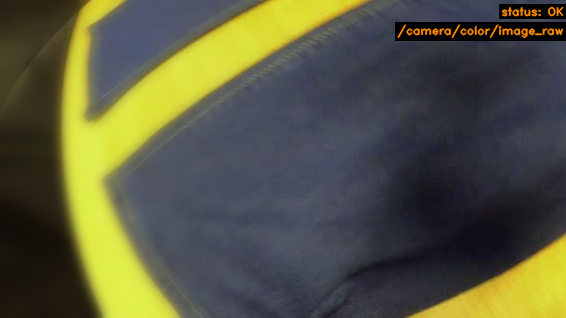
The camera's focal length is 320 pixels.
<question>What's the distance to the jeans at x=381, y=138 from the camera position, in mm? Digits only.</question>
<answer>147</answer>
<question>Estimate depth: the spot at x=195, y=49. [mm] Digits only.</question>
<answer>213</answer>
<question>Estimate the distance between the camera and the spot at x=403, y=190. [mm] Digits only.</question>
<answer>136</answer>
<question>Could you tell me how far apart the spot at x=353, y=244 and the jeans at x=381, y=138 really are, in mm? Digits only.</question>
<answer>61</answer>
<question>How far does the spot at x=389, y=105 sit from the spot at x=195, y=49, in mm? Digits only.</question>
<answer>148</answer>
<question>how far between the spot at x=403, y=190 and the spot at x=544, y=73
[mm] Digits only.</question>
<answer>124</answer>
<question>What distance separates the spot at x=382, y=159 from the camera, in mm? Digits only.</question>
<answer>144</answer>
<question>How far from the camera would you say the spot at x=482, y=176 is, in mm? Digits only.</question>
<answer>125</answer>
